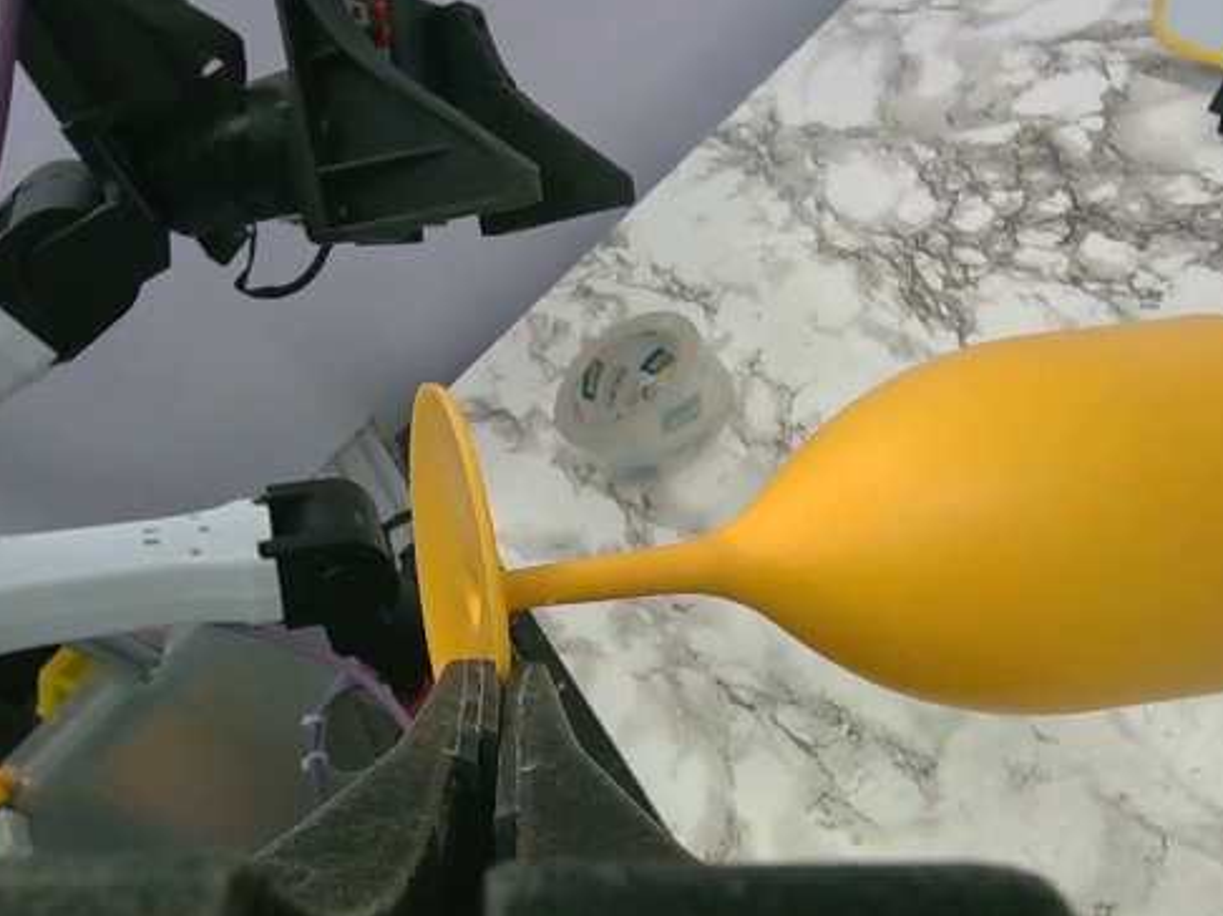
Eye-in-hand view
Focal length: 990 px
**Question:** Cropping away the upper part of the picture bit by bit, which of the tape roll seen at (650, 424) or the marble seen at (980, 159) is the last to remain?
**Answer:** the tape roll

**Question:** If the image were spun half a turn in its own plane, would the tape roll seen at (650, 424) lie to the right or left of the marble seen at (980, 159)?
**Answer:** right

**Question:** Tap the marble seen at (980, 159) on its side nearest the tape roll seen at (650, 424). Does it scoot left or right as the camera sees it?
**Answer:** right

